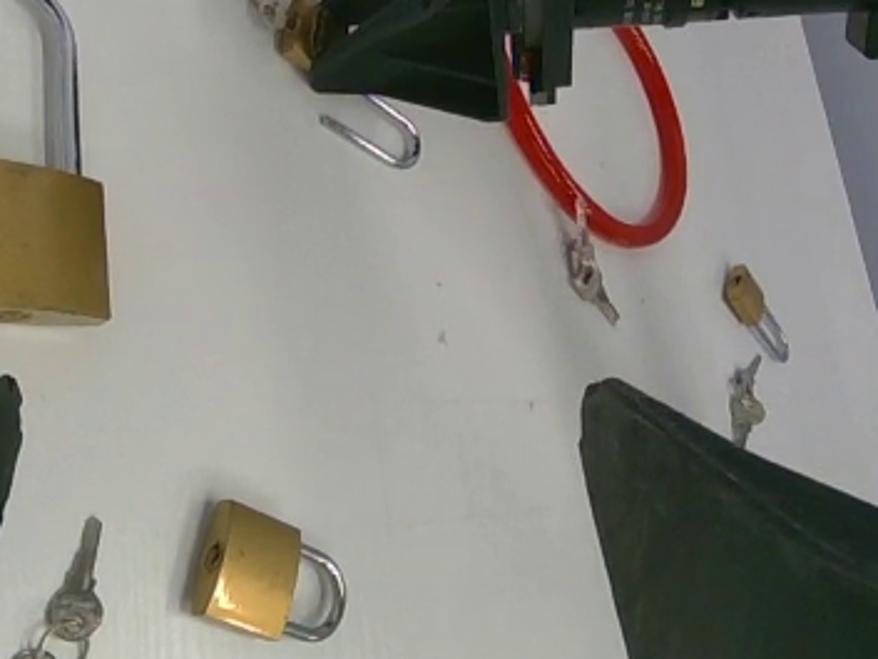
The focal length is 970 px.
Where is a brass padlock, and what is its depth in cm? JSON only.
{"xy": [244, 585], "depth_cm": 30.0}
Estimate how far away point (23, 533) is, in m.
0.272
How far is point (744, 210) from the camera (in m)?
0.653
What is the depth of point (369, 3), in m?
0.381
